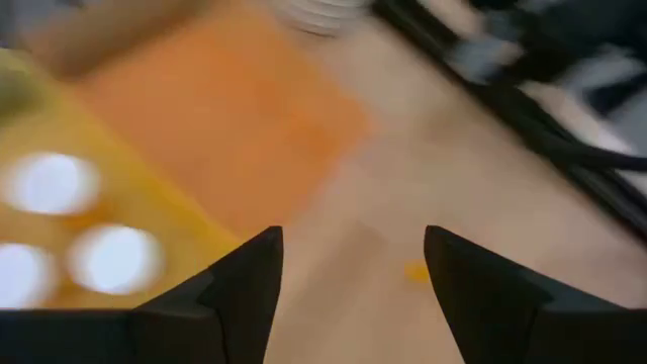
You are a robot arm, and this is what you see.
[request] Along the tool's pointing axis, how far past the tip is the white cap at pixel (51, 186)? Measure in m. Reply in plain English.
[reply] Measured along the approach axis, the fingertips are short of the white cap at pixel (51, 186) by 0.108m.
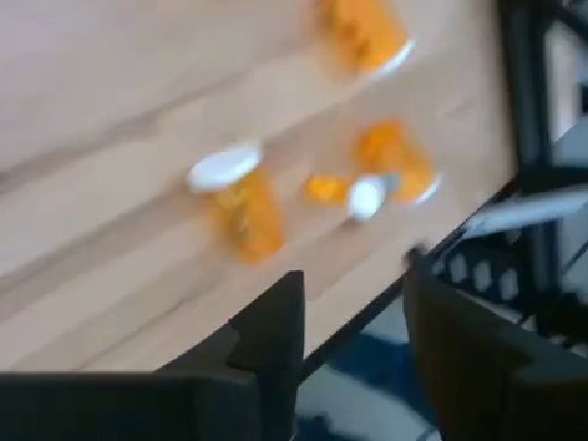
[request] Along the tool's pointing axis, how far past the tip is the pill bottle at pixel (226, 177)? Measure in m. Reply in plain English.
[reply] Measured along the approach axis, the fingertips are short of the pill bottle at pixel (226, 177) by 0.135m.
